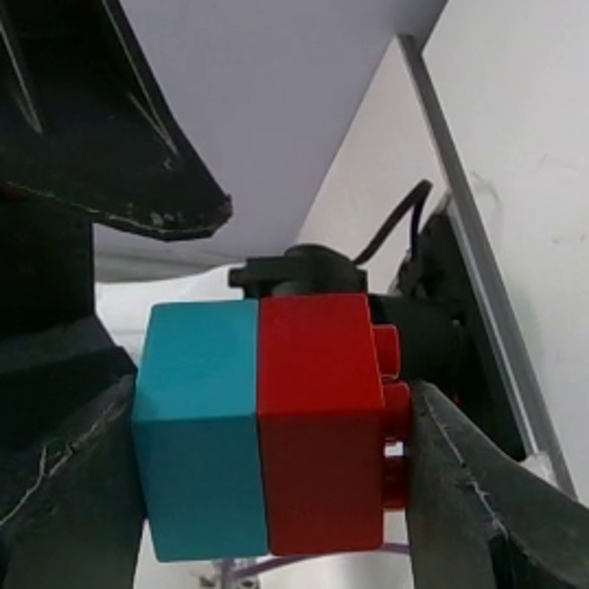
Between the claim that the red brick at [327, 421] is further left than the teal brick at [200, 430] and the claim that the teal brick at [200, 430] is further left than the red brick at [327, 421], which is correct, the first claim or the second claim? the second claim
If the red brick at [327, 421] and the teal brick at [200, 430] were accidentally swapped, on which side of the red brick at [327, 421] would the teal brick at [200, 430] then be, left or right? right
